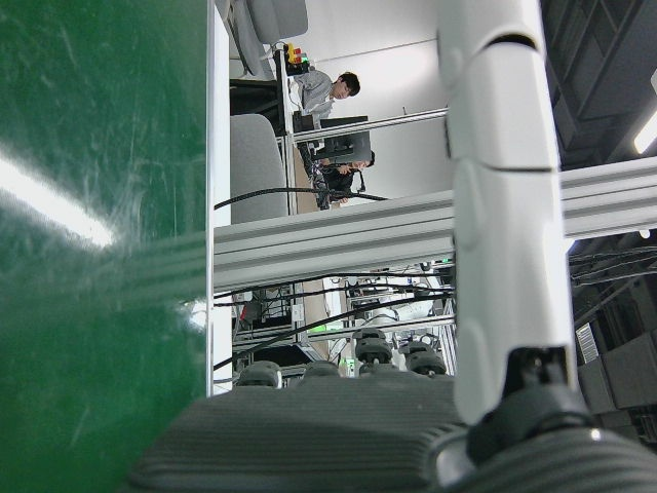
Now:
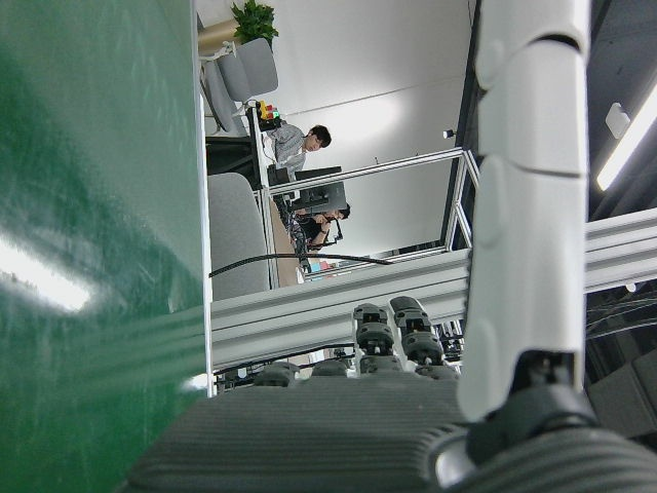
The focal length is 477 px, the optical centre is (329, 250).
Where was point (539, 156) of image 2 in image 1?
moved
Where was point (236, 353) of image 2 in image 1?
[243, 276]
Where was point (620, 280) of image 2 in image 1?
[635, 225]
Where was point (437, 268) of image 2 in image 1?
[445, 204]
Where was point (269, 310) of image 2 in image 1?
[277, 237]
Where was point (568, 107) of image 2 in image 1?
moved
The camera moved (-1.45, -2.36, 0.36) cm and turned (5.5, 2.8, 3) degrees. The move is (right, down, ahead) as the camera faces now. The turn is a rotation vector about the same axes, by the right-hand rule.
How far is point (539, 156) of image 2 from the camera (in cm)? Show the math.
In image 1: it moved, so can't triangulate
Depth ~ 6.4 cm
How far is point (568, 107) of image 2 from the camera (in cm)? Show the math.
In image 1: it moved, so can't triangulate
Depth ~ 6.5 cm
